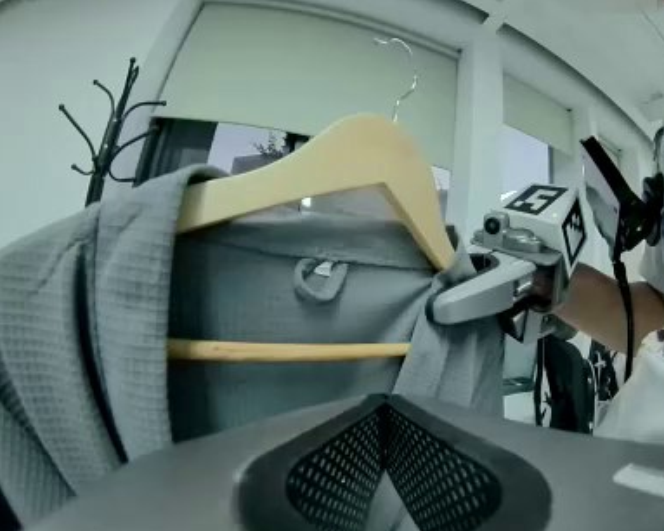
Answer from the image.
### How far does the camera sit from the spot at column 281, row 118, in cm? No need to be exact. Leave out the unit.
110

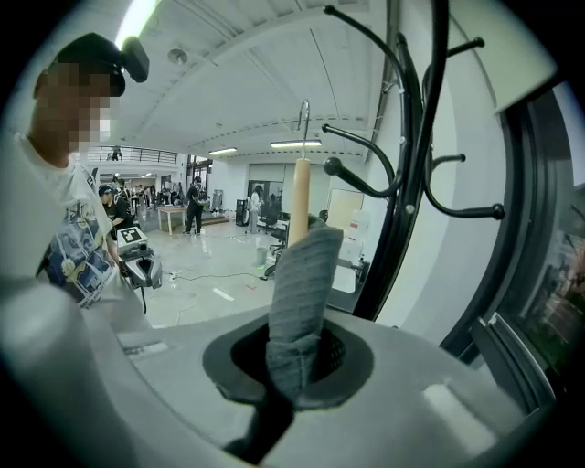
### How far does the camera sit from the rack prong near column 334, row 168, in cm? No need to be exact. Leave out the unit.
13

